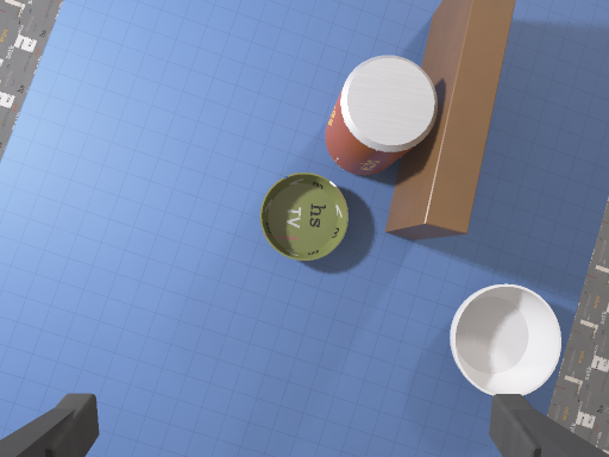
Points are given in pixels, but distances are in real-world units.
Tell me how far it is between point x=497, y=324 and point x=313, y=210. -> Around 208 mm
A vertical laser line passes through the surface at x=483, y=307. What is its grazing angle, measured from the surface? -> Around 90 degrees
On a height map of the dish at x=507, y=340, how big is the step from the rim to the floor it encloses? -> Around 30 mm
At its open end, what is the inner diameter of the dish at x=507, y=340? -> Around 96 mm
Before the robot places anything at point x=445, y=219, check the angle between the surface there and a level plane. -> Around 0 degrees
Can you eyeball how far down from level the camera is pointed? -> Around 85 degrees
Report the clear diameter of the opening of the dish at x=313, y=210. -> Around 77 mm
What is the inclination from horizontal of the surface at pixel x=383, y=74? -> Around 0 degrees
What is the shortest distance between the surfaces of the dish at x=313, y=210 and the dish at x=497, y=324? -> Around 123 mm
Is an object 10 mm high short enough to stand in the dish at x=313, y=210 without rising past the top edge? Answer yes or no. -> Yes
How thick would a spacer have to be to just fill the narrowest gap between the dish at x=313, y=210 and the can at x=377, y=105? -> Around 20 mm
